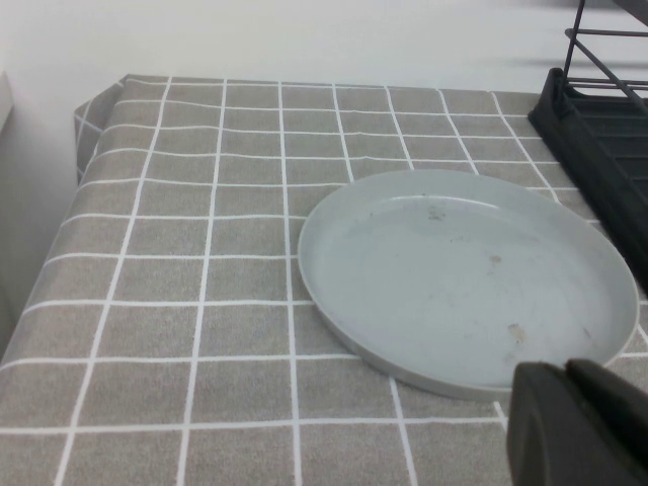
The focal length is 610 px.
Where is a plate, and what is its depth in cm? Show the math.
Pixel: (451, 277)
Edge pixels: (298, 248), (636, 323)
Apparent size = √((636 − 298)² + (323 − 248)²) = 346 px
Physical size ≈ 19.1 cm
Depth = focal length × physical size / apparent size = 610 × 19.1 / 346 = 33.7 cm
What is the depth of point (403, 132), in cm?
51.2
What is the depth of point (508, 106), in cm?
56.1
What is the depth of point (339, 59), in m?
0.556
